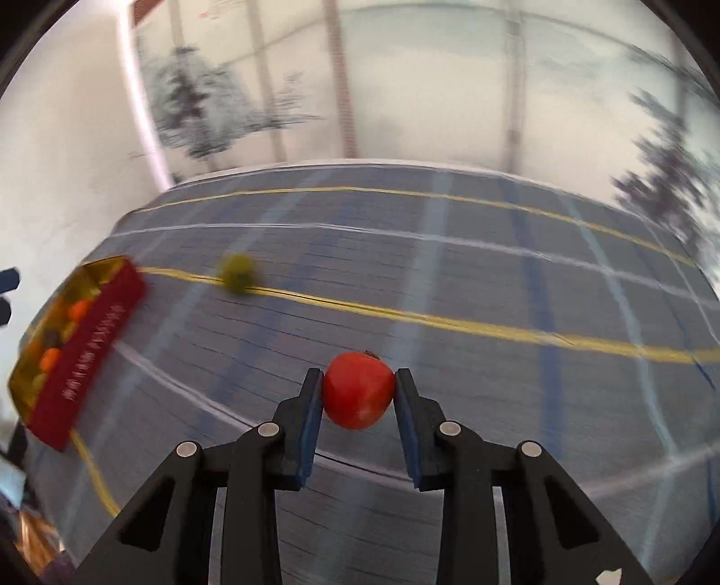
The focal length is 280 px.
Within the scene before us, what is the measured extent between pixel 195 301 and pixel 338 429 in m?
0.19

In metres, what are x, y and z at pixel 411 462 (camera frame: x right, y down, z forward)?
(0.016, 0.046, 0.071)

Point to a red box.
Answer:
[90, 333]

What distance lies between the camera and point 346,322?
0.671 feet

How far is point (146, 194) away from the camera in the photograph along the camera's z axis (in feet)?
4.50

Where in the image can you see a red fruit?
[358, 389]

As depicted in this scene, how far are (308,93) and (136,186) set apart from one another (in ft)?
4.62

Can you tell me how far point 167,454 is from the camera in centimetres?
13.5

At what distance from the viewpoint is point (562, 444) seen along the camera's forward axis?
4.60 inches

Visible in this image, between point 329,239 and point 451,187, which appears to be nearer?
point 329,239

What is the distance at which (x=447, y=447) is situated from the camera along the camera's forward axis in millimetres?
68

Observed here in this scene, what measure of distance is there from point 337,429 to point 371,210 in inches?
10.35

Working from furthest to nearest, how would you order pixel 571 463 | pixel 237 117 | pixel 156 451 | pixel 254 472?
pixel 237 117, pixel 156 451, pixel 571 463, pixel 254 472

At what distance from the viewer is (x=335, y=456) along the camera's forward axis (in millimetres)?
137

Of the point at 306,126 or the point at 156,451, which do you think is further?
the point at 306,126

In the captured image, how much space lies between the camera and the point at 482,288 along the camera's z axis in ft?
0.70

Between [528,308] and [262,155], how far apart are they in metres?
1.34

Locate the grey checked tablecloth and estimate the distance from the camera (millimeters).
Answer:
[450, 288], 219 millimeters

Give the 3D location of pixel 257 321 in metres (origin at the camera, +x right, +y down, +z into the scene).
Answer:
(-0.081, 0.012, 0.215)

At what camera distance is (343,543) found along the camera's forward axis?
101 mm
